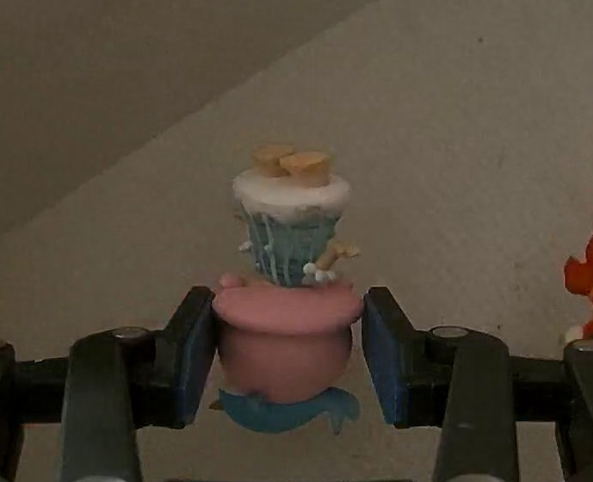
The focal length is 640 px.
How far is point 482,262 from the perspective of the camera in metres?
0.203

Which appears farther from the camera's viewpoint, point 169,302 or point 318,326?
point 169,302

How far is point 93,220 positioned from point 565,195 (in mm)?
158

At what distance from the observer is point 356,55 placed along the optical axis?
0.216 meters

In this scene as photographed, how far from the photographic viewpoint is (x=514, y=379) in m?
0.097

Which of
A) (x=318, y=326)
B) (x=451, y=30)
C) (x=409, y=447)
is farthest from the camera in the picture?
(x=451, y=30)

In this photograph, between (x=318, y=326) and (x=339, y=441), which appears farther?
(x=339, y=441)

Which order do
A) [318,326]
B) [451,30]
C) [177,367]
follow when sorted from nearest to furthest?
[177,367] → [318,326] → [451,30]

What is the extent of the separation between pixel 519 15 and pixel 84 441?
21.1 centimetres

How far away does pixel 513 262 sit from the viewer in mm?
204

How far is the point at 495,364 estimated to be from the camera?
0.096 m

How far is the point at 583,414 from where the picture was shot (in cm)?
8.2

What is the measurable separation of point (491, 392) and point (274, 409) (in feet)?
0.202

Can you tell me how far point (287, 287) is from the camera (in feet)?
0.456

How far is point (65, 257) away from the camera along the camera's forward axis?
201mm

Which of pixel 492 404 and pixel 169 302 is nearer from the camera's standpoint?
pixel 492 404

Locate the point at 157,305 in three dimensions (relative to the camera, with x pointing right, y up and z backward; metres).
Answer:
(-0.043, -0.021, -0.198)

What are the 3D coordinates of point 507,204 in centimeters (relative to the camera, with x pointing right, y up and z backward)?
(7.0, 1.1, -20.7)

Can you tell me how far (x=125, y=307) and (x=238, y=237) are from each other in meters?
0.042

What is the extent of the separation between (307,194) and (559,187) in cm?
10.8

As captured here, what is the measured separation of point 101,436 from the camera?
7.4 cm

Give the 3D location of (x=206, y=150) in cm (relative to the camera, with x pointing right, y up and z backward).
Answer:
(-3.0, 3.0, -20.9)
